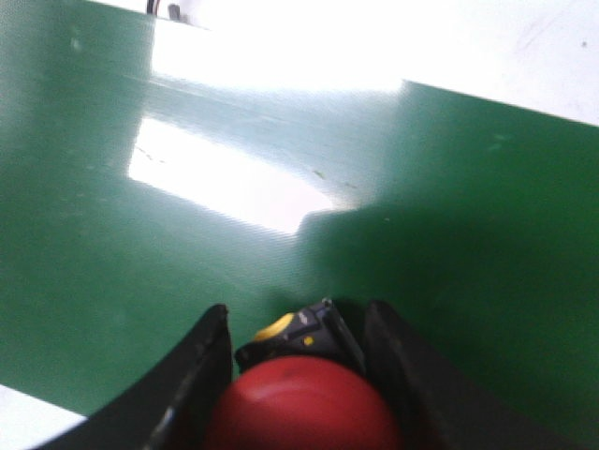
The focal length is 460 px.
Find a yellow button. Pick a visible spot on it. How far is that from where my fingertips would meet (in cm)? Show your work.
Where the fingertips would meet: at (308, 340), depth ≈ 11.7 cm
Yellow button: at (279, 325), depth ≈ 11.3 cm
Forward = object depth − fingertip depth = 11.3 − 11.7 = -0.4 cm
Right of the fingertips ≈ -0.7 cm
Down from the fingertips ≈ -0.5 cm
Distance = √(forward² + right² + down²) = √((-0.4)² + (-0.7)² + (-0.5)²) = 0.9 cm
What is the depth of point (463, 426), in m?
0.066
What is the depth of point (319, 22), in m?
0.229
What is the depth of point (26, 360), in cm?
17.3
